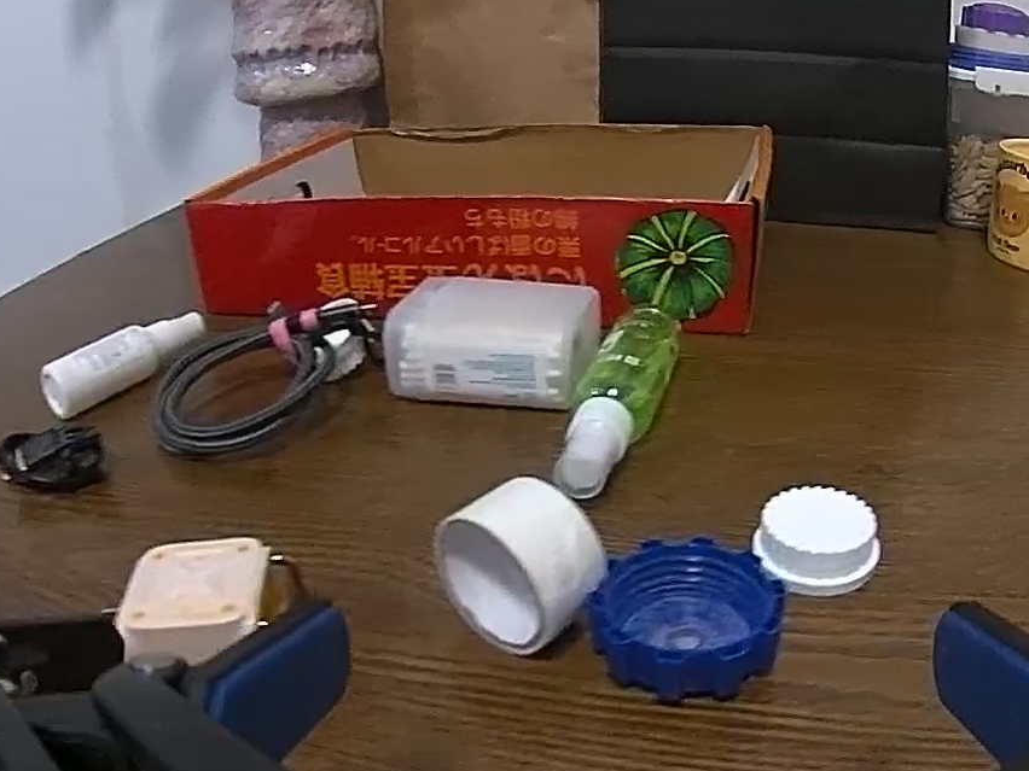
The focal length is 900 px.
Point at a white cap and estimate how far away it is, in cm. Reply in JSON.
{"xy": [813, 539], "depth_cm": 27.5}
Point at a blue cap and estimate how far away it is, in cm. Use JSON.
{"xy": [679, 617], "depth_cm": 24.4}
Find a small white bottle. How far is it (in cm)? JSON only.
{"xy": [109, 366], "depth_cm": 39.0}
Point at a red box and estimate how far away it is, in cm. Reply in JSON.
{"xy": [652, 214], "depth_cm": 43.5}
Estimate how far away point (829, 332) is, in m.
0.468
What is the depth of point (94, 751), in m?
0.072
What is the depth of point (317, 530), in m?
0.307
